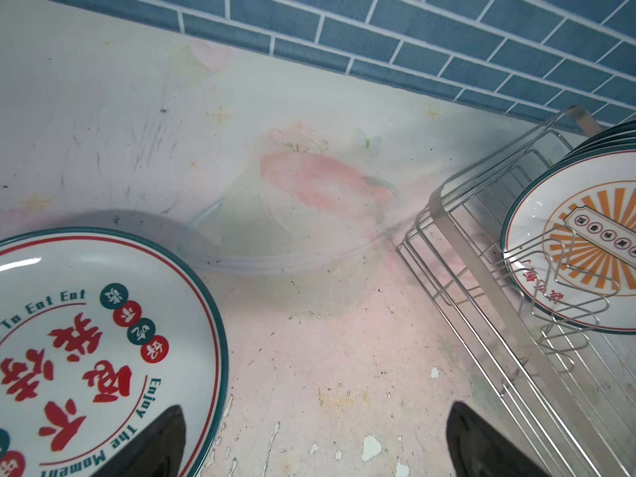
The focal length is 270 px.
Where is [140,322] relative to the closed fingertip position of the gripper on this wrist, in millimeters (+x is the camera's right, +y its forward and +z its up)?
(-133, 107, -2)

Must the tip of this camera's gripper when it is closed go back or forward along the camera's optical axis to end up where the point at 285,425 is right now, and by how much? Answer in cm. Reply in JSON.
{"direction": "forward", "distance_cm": 13.3}

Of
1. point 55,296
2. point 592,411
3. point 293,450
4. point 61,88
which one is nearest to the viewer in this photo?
point 55,296

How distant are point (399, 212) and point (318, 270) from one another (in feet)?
0.46

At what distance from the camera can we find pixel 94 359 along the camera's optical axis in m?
0.18

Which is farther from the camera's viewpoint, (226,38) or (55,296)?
(226,38)

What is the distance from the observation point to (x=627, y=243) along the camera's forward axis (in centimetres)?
26.5

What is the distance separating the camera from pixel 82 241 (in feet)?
0.64

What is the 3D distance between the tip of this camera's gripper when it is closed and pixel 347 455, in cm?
18.6

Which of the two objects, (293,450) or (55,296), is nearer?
(55,296)

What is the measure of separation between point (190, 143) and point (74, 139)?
105 mm

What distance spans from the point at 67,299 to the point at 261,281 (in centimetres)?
14.7

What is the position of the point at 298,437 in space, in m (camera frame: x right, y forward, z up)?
(-0.017, 0.222, -0.162)

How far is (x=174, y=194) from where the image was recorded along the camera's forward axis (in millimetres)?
278

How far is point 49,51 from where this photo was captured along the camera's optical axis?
0.30 metres

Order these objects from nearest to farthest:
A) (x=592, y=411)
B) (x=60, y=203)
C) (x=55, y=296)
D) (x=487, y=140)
(x=55, y=296) → (x=60, y=203) → (x=592, y=411) → (x=487, y=140)

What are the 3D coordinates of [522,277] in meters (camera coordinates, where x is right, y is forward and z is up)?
(0.248, 0.326, -0.045)

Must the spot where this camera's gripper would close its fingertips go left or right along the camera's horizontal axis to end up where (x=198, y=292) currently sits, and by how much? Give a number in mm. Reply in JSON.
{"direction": "left", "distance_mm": 90}

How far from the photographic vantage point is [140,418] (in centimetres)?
17.5

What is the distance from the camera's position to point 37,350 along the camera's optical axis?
0.573 feet

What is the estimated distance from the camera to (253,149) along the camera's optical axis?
1.070ft

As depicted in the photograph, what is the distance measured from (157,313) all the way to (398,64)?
477 mm

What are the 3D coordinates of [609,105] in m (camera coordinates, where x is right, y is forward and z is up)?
(0.571, 0.555, 0.240)

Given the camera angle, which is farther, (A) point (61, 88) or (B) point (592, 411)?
(B) point (592, 411)

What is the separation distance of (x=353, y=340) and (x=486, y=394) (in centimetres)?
16.5

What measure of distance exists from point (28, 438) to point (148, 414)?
0.07m

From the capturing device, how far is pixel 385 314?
0.952ft
